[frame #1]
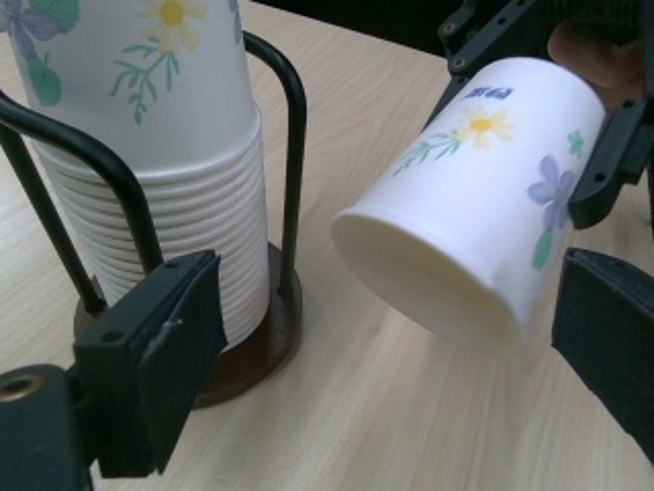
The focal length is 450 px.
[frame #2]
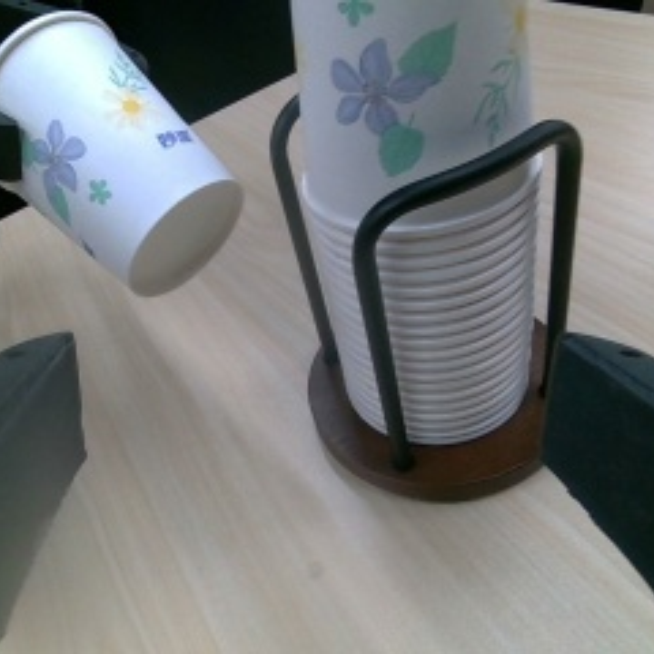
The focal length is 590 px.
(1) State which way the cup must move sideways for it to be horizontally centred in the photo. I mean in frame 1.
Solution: left
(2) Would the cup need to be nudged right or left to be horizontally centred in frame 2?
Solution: right
